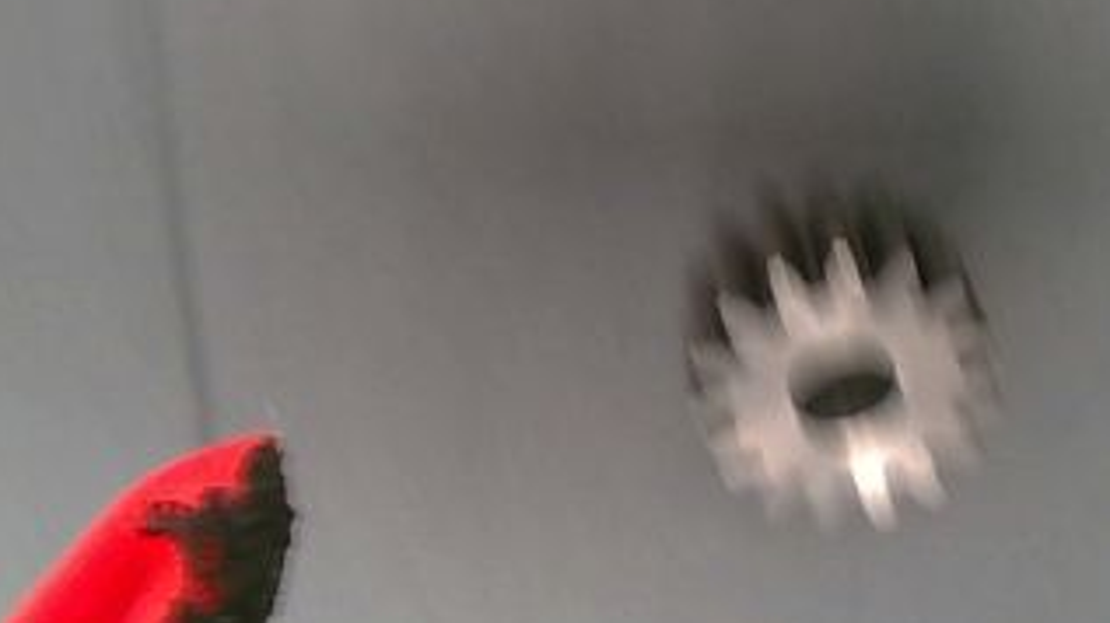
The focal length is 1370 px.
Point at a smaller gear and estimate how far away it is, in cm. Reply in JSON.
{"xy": [842, 327], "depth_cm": 21.2}
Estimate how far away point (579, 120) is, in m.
0.194
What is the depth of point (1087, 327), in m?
0.214
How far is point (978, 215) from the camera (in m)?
0.204
